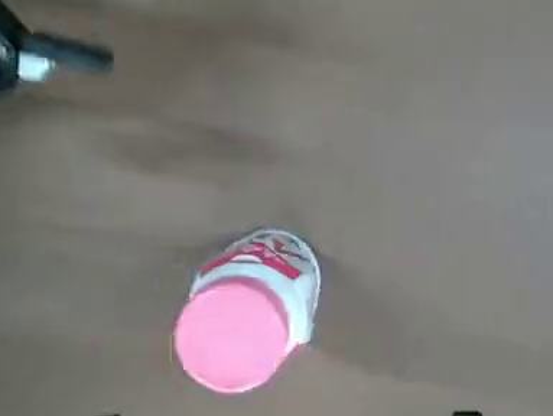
[request] What's the distance to the pink cap located at (233, 332) from the camera position? In meters, please. Tell me briefly.
[reply] The camera is 0.19 meters from the pink cap located at (233, 332).
[request] Estimate the camera's range to pixel (153, 223). In meters, please. Tell me briefly.
[reply] Roughly 0.40 meters.
[request] Next: pixel (264, 367) or pixel (428, 289), which is closer to the camera? Tell me briefly.
[reply] Pixel (264, 367) is closer.
[request] what depth is pixel (147, 259) at
In meters, please. Tell me briefly.
[reply] 0.40 meters or so.
[request] distance camera pixel (280, 341)
In meters, please. Tell me briefly.
[reply] About 0.19 meters.
[request] So is pixel (132, 408) further from the camera than 0.8 meters, would you say? Answer yes or no.
[reply] no
